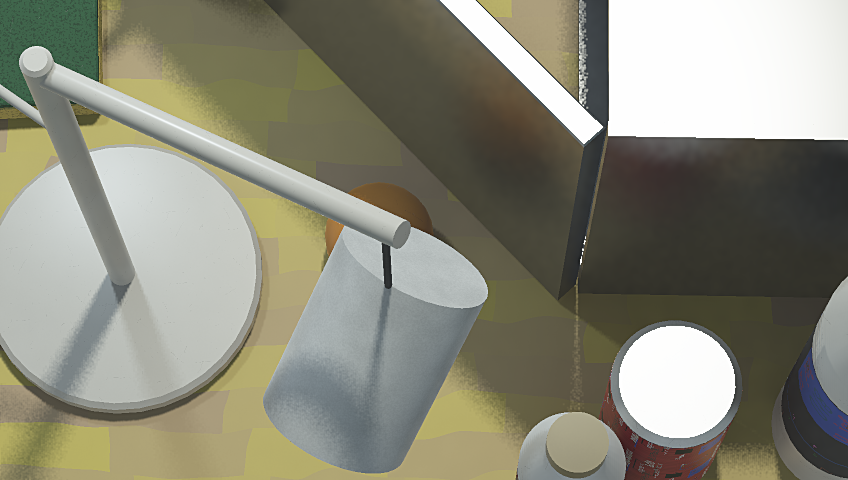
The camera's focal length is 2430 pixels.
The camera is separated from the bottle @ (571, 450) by 1.17 meters.
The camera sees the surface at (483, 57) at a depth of 1.14 meters.
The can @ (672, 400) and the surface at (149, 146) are 0.35 meters apart.
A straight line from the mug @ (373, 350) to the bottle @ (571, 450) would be 0.15 meters long.
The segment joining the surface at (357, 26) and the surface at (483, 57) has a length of 0.16 meters.
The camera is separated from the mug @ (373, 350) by 1.06 meters.
